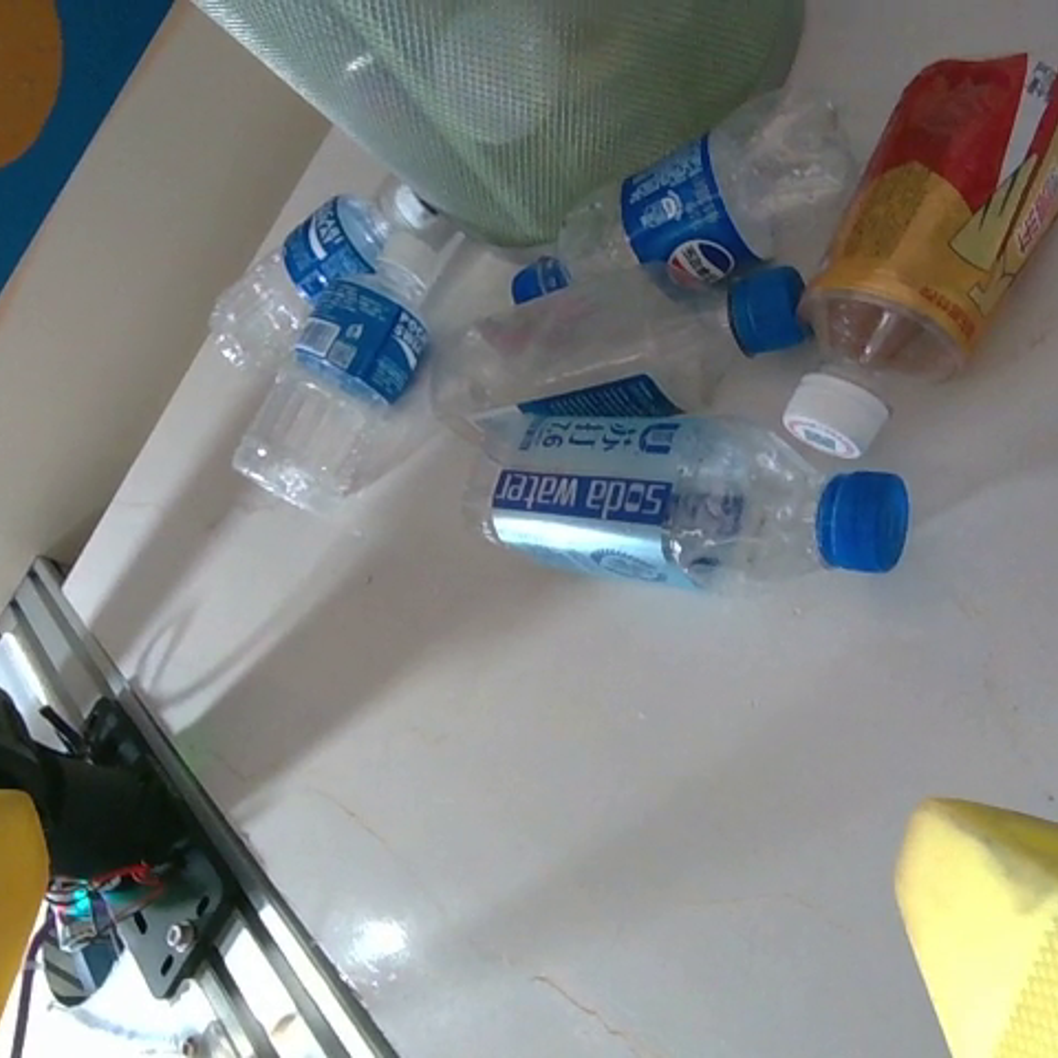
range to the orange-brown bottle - 27.0 cm.
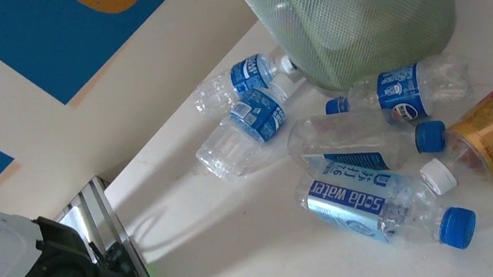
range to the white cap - 31.8 cm.
